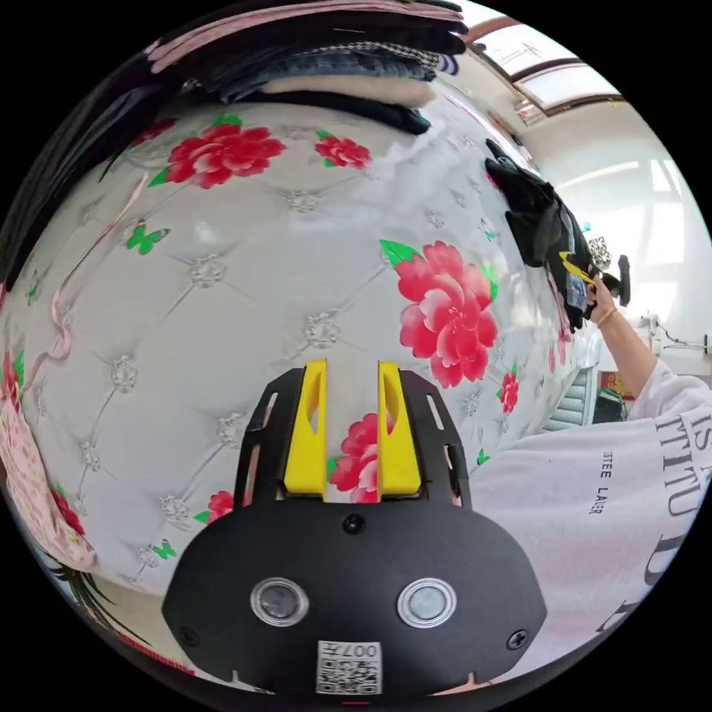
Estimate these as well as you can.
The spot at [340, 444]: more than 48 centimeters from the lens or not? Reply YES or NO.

NO

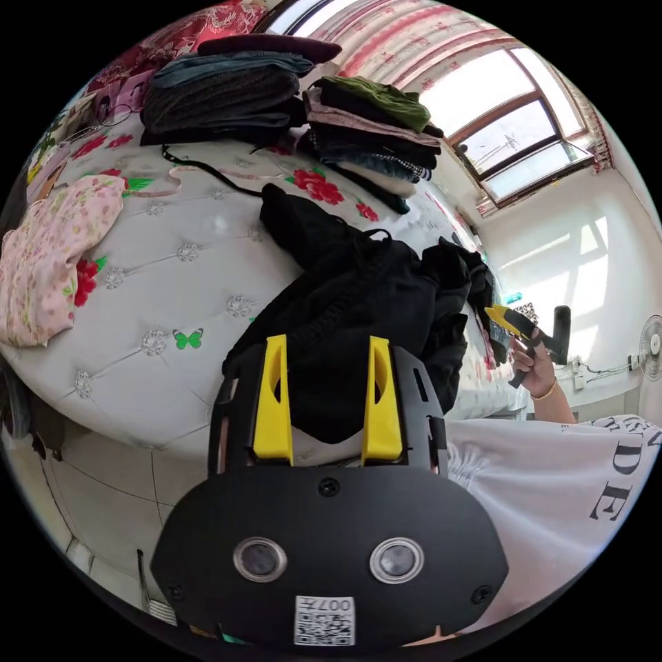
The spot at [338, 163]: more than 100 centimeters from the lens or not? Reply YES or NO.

NO

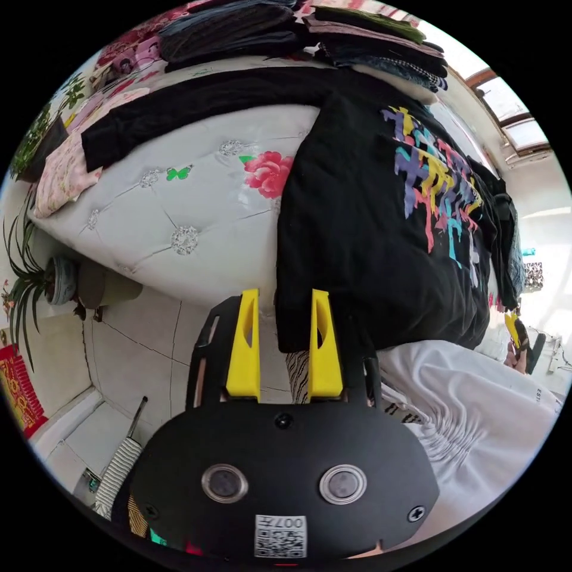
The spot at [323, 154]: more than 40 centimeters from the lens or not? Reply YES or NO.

NO

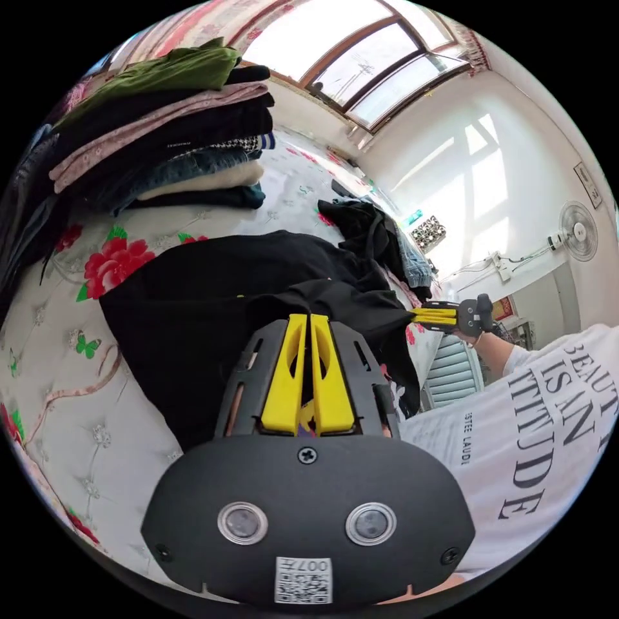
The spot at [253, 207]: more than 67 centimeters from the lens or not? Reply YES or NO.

NO

